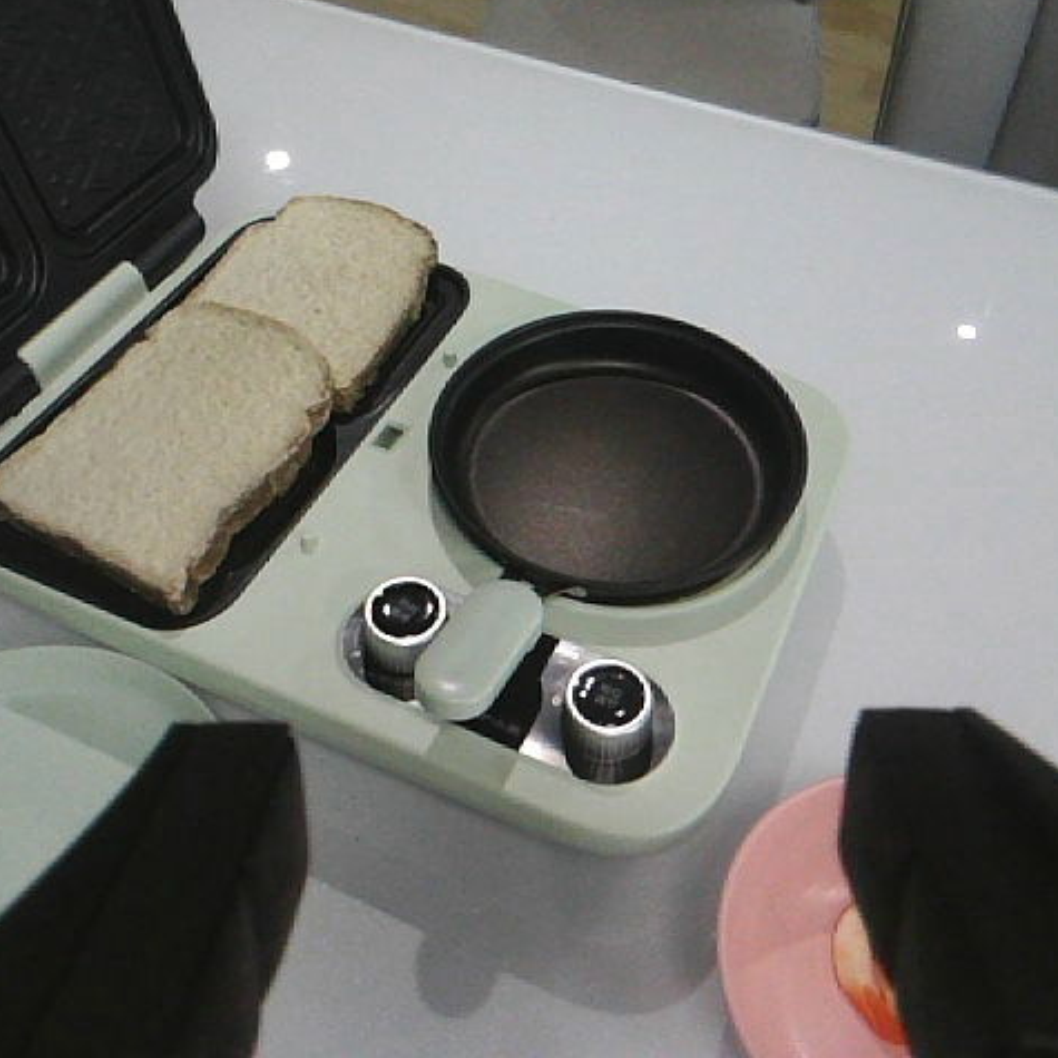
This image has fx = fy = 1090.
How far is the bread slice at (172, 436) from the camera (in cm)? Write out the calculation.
Actual size ≈ 13.4 cm
Opposite edges: (78, 556), (266, 318)
Size in pixels = √((266 − 78)² + (556 − 318)²) = 303 px
Distance = focal length × actual size / size in pixels = 1090 × 13.4 / 303 = 48.2 cm
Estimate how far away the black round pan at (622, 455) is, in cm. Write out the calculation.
Actual size ≈ 16.1 cm
Opposite edges: (430, 457), (805, 457)
Size in pixels = 805 − 430 = 375 px
Distance = focal length × actual size / size in pixels = 1090 × 16.1 / 375 = 46.8 cm
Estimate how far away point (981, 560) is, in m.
0.539
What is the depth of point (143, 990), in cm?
7.4
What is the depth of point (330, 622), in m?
0.432
